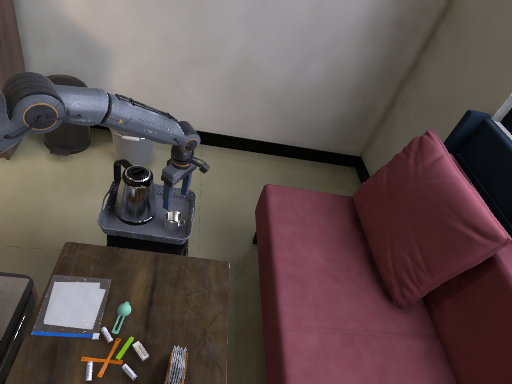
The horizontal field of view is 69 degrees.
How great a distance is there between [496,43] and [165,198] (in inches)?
62.19

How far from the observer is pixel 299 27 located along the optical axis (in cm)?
203.0

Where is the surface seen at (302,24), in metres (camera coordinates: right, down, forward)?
(0.250, -0.902, 2.021)

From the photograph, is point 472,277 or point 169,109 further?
point 169,109

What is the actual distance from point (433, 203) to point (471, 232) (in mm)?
170

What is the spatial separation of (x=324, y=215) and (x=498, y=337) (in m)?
0.786

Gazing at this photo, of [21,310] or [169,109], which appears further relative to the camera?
[169,109]

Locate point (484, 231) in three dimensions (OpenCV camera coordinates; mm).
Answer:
(747, 129, 1227)

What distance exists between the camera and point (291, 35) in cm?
205.8

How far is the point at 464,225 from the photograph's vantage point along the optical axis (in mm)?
1274

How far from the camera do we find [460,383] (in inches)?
50.29

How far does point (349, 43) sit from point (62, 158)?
68.48 inches

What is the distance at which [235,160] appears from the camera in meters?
2.482

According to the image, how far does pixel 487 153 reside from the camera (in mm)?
1554

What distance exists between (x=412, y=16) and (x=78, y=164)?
6.601 ft

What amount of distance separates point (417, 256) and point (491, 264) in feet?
0.764

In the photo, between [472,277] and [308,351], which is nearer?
[308,351]

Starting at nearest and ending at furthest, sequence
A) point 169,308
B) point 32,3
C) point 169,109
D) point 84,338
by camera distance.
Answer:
point 84,338 < point 169,308 < point 32,3 < point 169,109

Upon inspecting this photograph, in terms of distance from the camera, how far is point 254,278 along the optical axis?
1.858 meters

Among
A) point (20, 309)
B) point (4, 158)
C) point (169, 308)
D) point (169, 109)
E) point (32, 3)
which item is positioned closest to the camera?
point (169, 308)

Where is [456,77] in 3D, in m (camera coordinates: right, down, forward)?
(1.003, -0.573, 1.877)

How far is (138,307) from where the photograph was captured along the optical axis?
115.3 centimetres

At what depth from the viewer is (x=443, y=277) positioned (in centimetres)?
132.6
